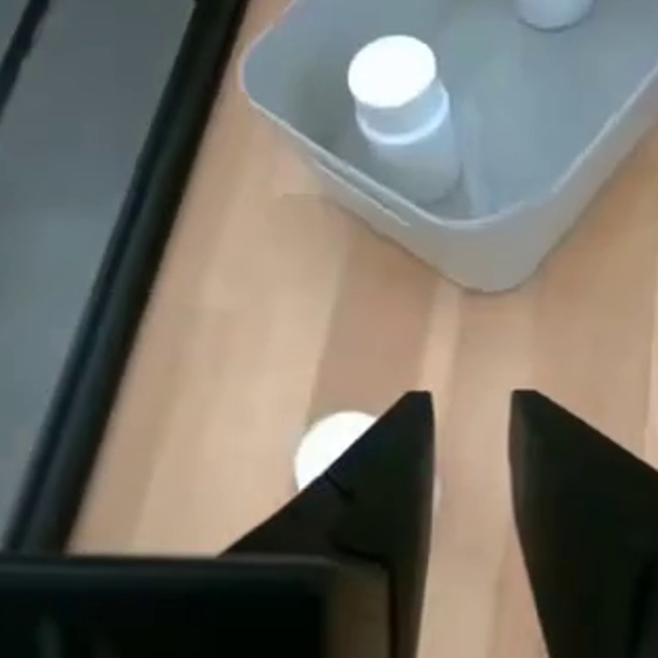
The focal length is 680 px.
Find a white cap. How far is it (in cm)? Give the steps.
Location: (397, 92)
Endpoints: (381, 37), (410, 131)
Apparent span = sqrt((410 - 381)^2 + (131 - 37)^2) = 98 px
Physical span: about 4.0 cm
Distance from the camera = focal length * physical span / apparent span = 680 * 4.0 / 98 = 27.8 cm
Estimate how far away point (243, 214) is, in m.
0.346
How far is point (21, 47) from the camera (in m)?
1.502
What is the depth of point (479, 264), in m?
0.267
